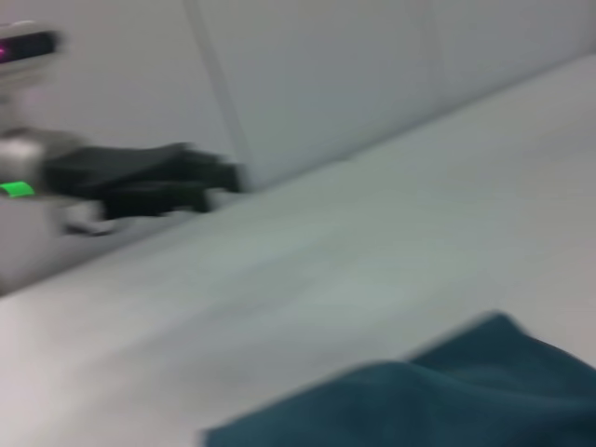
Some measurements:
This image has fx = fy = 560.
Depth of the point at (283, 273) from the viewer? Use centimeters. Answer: About 62.0 centimeters.
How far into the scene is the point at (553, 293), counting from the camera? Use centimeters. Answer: It's about 46.3 centimeters away.
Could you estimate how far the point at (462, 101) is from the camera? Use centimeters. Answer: 103.6 centimeters from the camera.
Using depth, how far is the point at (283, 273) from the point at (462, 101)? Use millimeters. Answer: roughly 590 millimeters
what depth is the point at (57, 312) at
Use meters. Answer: The camera is 0.684 meters from the point at (57, 312).
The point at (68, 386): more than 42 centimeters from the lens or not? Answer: yes
